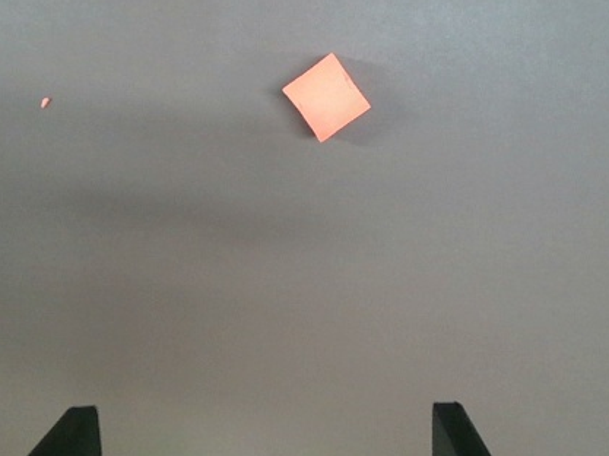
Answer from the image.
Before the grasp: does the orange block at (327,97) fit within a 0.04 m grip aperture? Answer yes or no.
no
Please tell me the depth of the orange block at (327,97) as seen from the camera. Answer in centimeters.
approx. 55.8 cm
